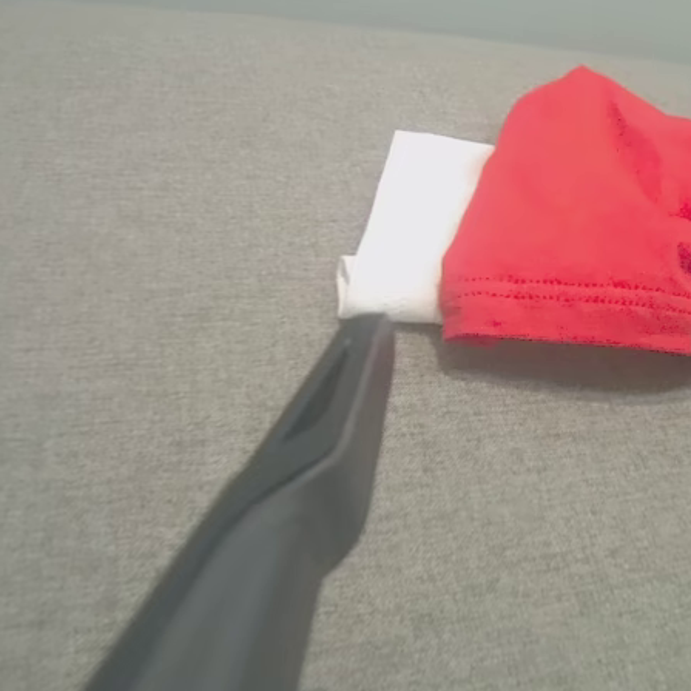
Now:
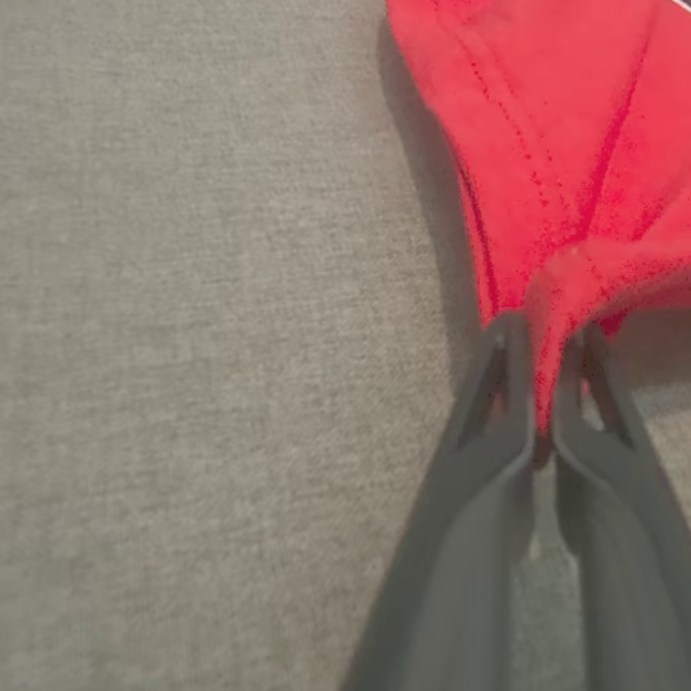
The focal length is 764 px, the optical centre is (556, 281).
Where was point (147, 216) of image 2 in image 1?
[12, 132]
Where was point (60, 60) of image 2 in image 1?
out of view
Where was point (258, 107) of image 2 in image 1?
[102, 86]
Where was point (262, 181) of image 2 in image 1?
[87, 121]
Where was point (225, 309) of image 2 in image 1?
[41, 174]
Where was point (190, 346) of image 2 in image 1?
[15, 187]
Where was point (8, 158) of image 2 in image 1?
out of view
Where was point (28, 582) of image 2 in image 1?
out of view
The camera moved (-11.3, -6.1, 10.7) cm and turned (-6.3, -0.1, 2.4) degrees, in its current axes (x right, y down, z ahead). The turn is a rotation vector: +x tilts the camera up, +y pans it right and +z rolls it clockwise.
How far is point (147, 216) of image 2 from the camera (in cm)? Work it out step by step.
In image 1: (12, 132)
Lens distortion: too large to triangulate
Depth ≈ 15.0 cm
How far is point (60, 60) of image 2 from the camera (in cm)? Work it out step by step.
In image 1: out of view, so can't triangulate
Depth ≈ 18.4 cm
